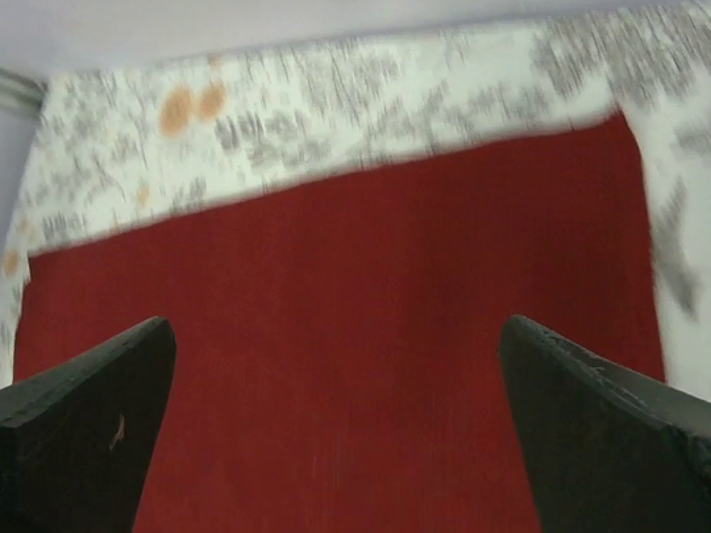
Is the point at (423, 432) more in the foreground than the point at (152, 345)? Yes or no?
no
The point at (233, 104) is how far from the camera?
approximately 37.7 cm
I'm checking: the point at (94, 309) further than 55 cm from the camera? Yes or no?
no
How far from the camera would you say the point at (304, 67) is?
approximately 34.2 cm
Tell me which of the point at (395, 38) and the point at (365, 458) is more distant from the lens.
the point at (395, 38)
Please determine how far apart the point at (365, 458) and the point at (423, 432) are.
approximately 3.3 cm
